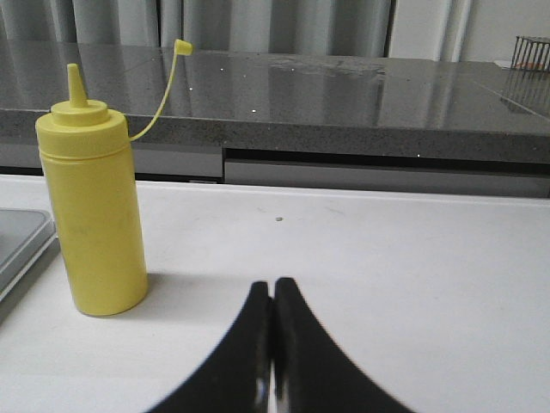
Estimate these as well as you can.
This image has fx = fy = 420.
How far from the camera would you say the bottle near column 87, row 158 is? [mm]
299 mm

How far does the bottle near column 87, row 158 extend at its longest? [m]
0.199 m

